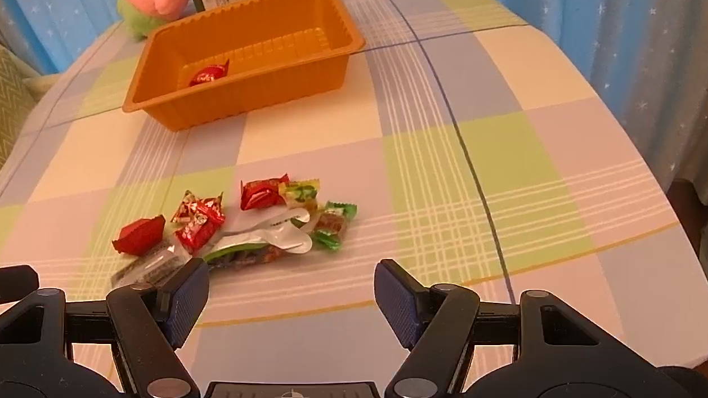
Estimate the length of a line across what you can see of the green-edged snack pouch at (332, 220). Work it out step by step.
Actual size ≈ 3.7 cm
Endpoints: (322, 246), (341, 202)
Size in the image = √((341 - 322)² + (246 - 202)²) = 48 px
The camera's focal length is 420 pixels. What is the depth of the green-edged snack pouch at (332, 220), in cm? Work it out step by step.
Depth = focal length · actual size / size in the image = 420 · 3.7 / 48 = 32.4 cm
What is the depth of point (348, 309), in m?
0.28
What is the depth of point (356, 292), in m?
0.28
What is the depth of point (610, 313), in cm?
20.8
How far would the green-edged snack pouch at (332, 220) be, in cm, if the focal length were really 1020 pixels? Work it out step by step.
Depth = focal length · actual size / size in the image = 1020 · 3.7 / 48 = 78.6 cm
